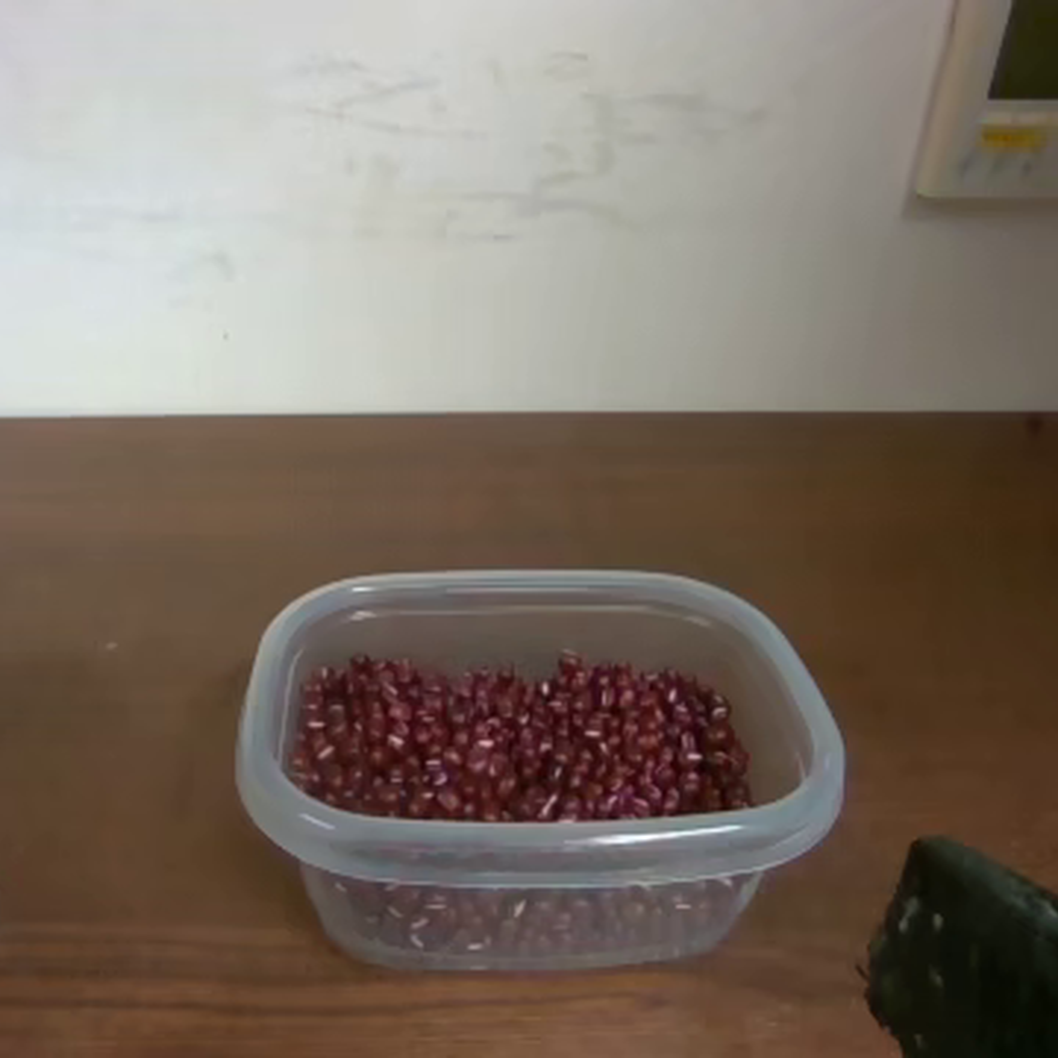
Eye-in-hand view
From the image, the width of the bowl at 627,891 is estimated at 153 millimetres.
In camera coordinates, the bowl at 627,891 has a depth of 243 millimetres.
